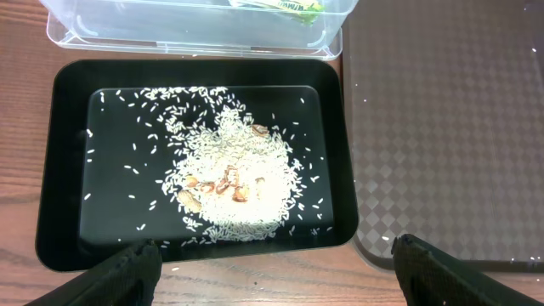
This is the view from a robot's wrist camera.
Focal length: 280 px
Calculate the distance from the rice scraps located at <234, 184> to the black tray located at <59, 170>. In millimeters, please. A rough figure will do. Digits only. 161
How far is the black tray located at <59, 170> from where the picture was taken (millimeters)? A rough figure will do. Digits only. 252
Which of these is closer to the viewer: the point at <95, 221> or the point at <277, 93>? point at <95, 221>
